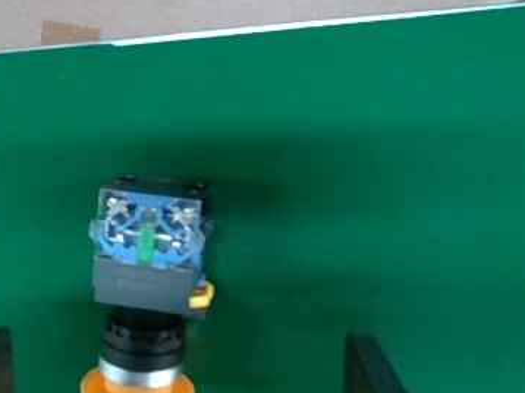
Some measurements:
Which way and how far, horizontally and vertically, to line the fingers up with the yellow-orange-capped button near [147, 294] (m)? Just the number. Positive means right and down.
(-0.012, -0.011)
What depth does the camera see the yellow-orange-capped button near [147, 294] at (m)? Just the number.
0.176
